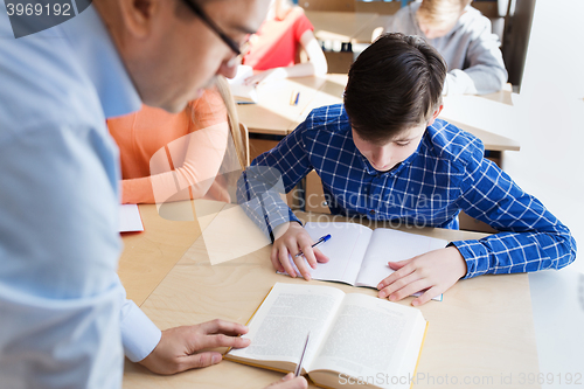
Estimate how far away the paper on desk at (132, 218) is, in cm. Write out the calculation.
Edge pixels: (131, 204), (131, 231)
Physical size ~ 7.8 cm
Size in pixels = 231 - 204 = 27 px
Focal length ~ 440 px
Distance from the camera = focal length * physical size / size in pixels = 440 * 7.8 / 27 = 127.1 cm
